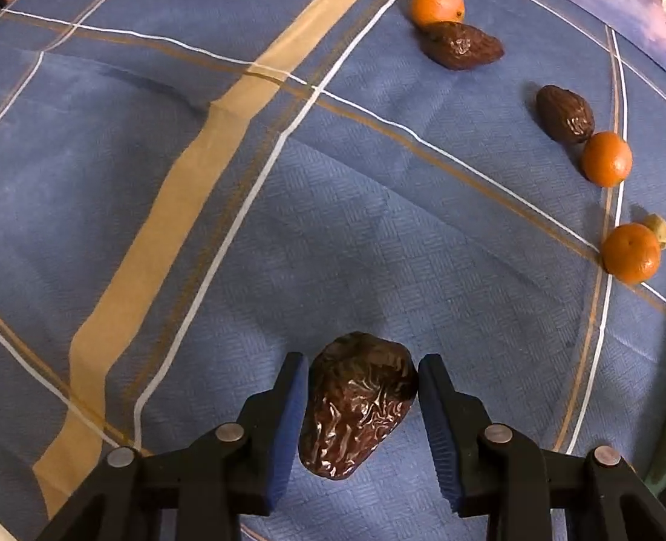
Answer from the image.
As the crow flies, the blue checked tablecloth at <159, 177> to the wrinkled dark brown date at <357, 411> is 14.5 centimetres.
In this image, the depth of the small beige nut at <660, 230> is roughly 16.7 centimetres.
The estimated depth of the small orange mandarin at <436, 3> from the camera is 18.5 centimetres.
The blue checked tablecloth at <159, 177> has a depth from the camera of 17.1 centimetres.
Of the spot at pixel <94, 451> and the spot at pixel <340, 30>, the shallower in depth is the spot at pixel <94, 451>.
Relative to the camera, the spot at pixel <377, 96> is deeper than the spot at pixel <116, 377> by 4.6 centimetres.
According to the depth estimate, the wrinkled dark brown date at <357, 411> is 11.5 centimetres from the camera.
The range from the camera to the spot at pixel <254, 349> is 15.5 centimetres.
